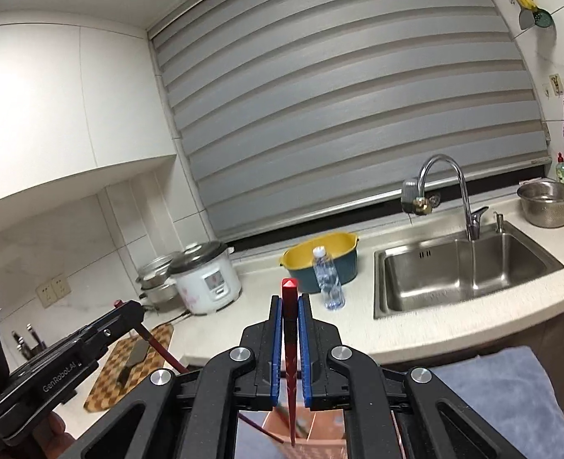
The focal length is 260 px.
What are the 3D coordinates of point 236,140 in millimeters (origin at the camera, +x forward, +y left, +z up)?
(1070, 201, 392)

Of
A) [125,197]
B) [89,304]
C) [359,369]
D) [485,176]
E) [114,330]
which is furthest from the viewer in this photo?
[125,197]

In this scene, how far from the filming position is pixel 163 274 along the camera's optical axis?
96.6 centimetres

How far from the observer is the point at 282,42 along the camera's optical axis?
86.6 cm

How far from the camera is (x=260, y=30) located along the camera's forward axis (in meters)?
0.869

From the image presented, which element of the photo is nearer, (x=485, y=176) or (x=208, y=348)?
(x=208, y=348)

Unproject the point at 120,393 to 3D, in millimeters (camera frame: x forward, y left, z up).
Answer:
(497, 455, -445)

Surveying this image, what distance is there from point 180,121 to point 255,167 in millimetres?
479

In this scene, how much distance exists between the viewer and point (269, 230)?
3.949 feet

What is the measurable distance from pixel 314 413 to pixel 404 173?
88.0cm

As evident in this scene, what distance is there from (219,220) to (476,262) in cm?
113.8

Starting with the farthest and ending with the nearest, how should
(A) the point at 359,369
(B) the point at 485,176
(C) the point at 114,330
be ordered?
(B) the point at 485,176, (C) the point at 114,330, (A) the point at 359,369

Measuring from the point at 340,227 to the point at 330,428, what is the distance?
86.8 cm

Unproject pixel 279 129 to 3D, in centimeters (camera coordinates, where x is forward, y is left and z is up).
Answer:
(99.8, 1.2, 40.8)

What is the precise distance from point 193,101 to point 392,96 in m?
0.882

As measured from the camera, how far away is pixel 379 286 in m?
0.696

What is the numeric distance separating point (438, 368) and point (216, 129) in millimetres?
1181

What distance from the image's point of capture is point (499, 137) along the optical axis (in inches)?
27.71

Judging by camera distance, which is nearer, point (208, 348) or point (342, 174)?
point (208, 348)

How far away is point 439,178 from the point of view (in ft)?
2.806

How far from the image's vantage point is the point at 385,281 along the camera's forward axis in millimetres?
739

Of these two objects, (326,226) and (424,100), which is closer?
(424,100)

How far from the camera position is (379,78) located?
2.651ft
